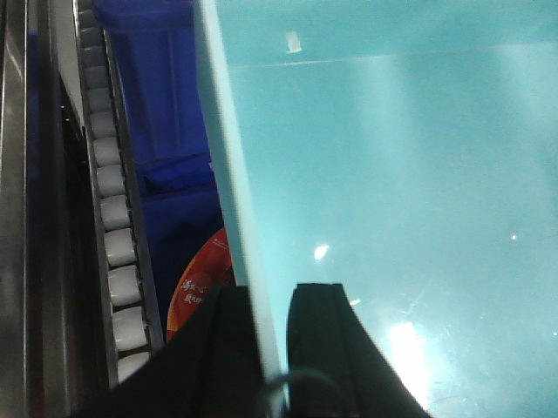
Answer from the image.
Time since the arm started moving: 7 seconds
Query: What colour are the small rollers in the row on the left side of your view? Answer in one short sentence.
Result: The rollers are white.
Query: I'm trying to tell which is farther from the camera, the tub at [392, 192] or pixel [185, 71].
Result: Pixel [185, 71].
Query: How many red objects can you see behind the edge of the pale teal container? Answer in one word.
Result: One
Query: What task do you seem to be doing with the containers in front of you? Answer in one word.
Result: Picking
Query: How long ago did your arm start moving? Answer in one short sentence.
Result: My arm started moving 7 seconds ago.
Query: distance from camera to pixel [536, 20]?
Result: Approx. 0.24 m.
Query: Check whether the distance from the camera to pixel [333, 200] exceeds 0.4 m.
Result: No.
